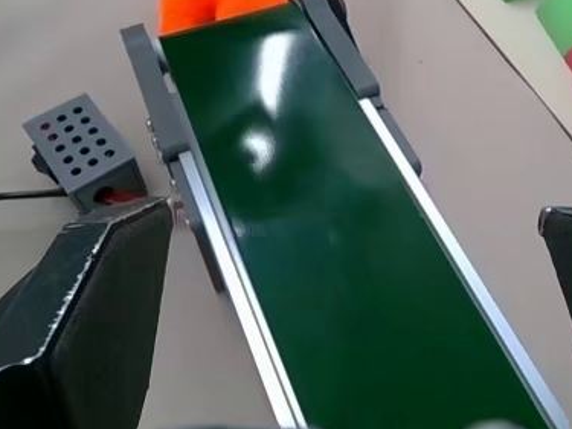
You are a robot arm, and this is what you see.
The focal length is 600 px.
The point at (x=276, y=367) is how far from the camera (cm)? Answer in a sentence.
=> The point at (x=276, y=367) appears at a camera distance of 21.6 centimetres.
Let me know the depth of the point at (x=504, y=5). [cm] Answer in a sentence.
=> The point at (x=504, y=5) is at a depth of 41.0 centimetres.
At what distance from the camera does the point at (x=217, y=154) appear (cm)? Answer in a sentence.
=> The point at (x=217, y=154) has a depth from the camera of 26.6 centimetres.
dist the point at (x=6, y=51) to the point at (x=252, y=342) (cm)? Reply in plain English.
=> Straight-line distance, the point at (x=6, y=51) to the point at (x=252, y=342): 28.9 centimetres.
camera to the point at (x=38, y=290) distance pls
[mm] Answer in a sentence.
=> The depth of the point at (x=38, y=290) is 66 millimetres.
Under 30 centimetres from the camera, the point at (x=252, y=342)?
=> Yes.
